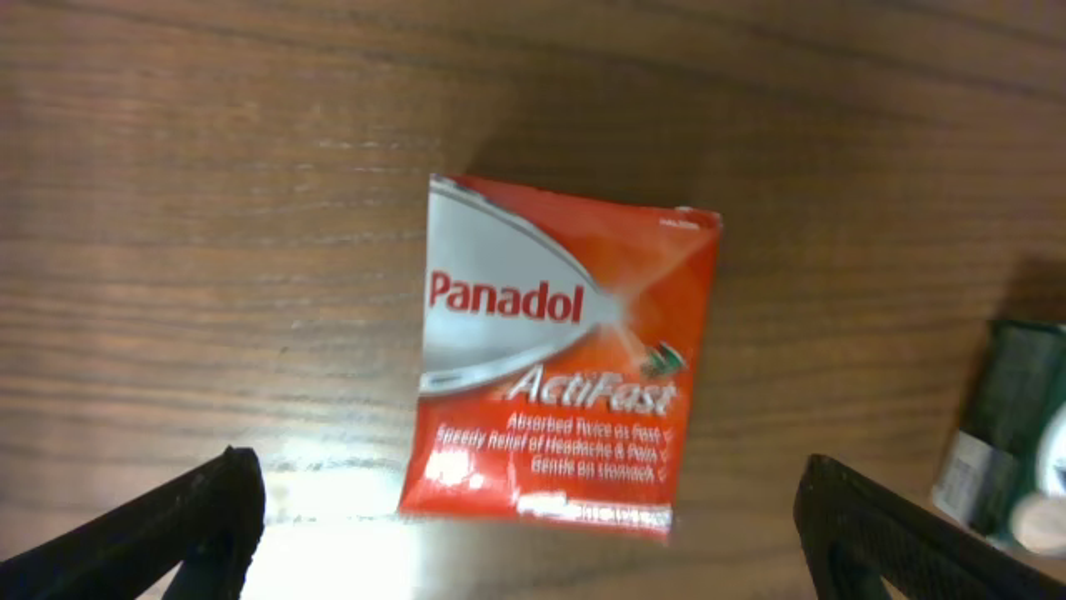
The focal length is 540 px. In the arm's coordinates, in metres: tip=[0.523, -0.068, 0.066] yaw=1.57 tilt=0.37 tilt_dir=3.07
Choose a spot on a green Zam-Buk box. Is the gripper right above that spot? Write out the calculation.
Green Zam-Buk box: pixel (1001, 485)
Going straight down, the gripper lands at: (523, 433)
Error right in the image ≈ 0.133 m
Error up in the image ≈ -0.020 m
Image right, in the arm's axes = (cos(yaw), sin(yaw)) = (cos(1.57), sin(1.57)) = (0.001, 1.000)
Image up, in the arm's axes = (-sin(yaw), cos(yaw)) = (-1.000, 0.001)
Move = error right × image right + error up × image up = 0.133 × (0.001, 1.000) + (-0.020) × (-1.000, 0.001) = (0.020, 0.133) m
Goal = tip + move = (0.523, -0.068) + (0.020, 0.133) = (0.543, 0.065) m
Length of the move = √(0.020² + 0.133²) = 0.134 m
Lined up (within 0.02 m)? 0.134 ≥ 0.02, so no
